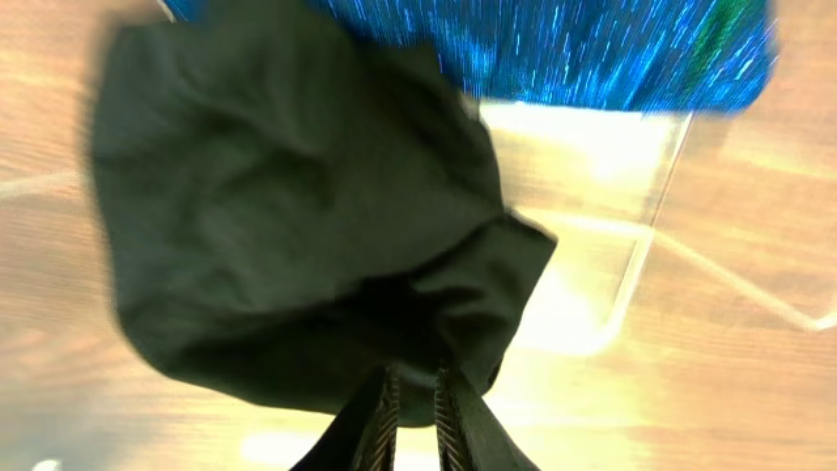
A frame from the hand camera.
Robot, how far up or down in your own frame do you need to shift to line up with the glittery blue-green cloth near (x=603, y=54)? 6.7 cm up
gripper to the glittery blue-green cloth near (x=603, y=54): go left or go right? Right
how far till the fingertips are even with the glittery blue-green cloth near (x=603, y=54) About 8.9 cm
